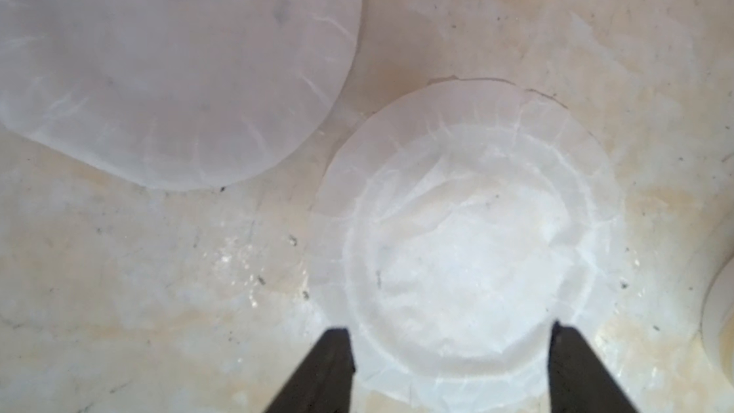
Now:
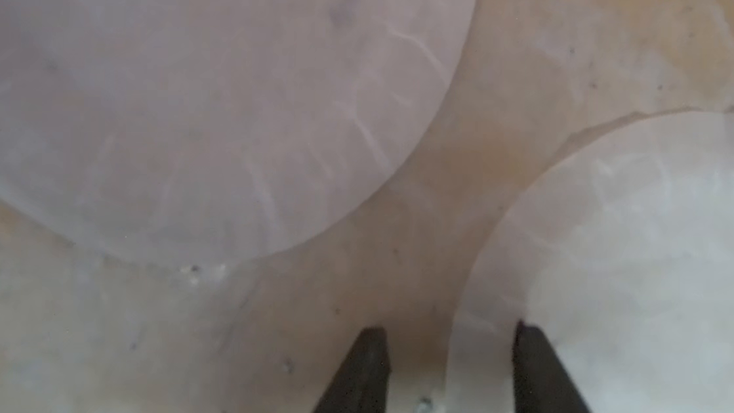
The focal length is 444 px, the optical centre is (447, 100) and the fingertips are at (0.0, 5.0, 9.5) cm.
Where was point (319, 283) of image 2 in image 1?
[302, 184]
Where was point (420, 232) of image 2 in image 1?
[358, 141]
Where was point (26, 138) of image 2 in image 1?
[105, 127]
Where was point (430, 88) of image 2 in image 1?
[345, 48]
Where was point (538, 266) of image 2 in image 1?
[441, 151]
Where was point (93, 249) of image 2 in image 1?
[157, 188]
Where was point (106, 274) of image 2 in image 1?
[168, 202]
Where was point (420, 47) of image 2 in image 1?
[333, 24]
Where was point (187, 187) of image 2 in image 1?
[207, 139]
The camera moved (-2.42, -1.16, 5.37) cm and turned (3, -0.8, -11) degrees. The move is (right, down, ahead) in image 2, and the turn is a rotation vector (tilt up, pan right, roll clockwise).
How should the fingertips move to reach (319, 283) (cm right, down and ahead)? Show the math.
Match in image 1: (302, 184)
Lens distortion: small
Corrected for the turn = (302, 184) rotated by (-3, 0.8, 11) degrees = (292, 179)
Shift in y = 179 − 283 = -104 px
Pixels from centre = 179 − 100 = 79 px
Depth = (focal length × move down − pixels from centre × move ahead) / shift = (444 × (-1.16) − 79 × 5.37) / (-104) = (-515.04 − 424.23) / (-104) = -939.27 / (-104) = 9.0 cm
Right of the camera ≈ -2.6 cm
Down from the camera ≈ 3.5 cm
Offset = (right, down, depth) − fingertips = (-2.6, 3.5, 9.0) − (0.0, 5.0, 9.5) = (-2.6, -1.5, -0.5) cm
Would the fingertips close on that exact spot? maybe
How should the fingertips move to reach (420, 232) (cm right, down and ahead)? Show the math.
Match in image 1: (358, 141)
Lens distortion: small
Corrected for the turn = (358, 141) rotated by (-3, 0.8, 11) degrees = (356, 147)
Shift in y = 147 − 232 = -85 px
Pixels from centre = 147 − 100 = 47 px
Depth = (focal length × move down − pixels from centre × move ahead) / shift = (444 × (-1.16) − 47 × 5.37) / (-85) = (-515.04 − 252.39) / (-85) = -767.43 / (-85) = 9.0 cm
Right of the camera ≈ -0.5 cm
Down from the camera ≈ 2.5 cm
Offset = (right, down, depth) − fingertips = (-0.5, 2.5, 9.0) − (0.0, 5.0, 9.5) = (-0.5, -2.5, -0.5) cm
Would the fingertips close on that exact spot? no
